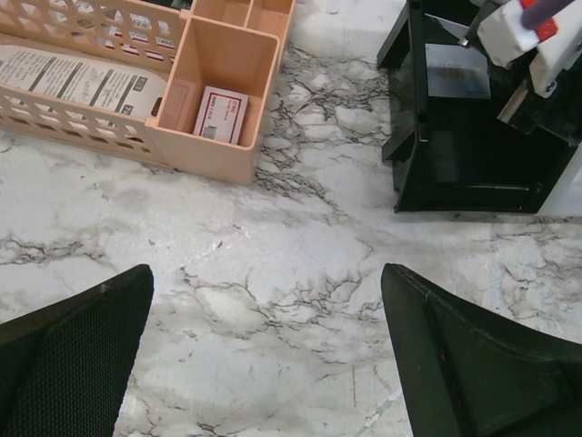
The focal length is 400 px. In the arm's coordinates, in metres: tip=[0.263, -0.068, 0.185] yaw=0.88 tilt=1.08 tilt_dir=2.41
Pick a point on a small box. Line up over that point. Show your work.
Small box: pixel (225, 104)
Where the gripper would land: (258, 289)
Offset right in the picture ~ -0.030 m
Offset up in the picture ~ 0.151 m
Picture right, in the arm's axes = (cos(yaw), sin(yaw)) = (cos(0.88), sin(0.88)) = (0.637, 0.771)
Picture up, in the arm's axes = (-sin(yaw), cos(yaw)) = (-0.771, 0.637)
Move = offset right * picture right + offset up * picture up = -0.030 * (0.637, 0.771) + 0.151 * (-0.771, 0.637) = (-0.136, 0.073) m
Goal = tip + move = (0.263, -0.068) + (-0.136, 0.073) = (0.127, 0.005) m
Distance to move = sqrt((-0.136)**2 + 0.073**2) = 0.154 m
Lined up before moving (within 0.02 m)? 0.154 >= 0.02, so no
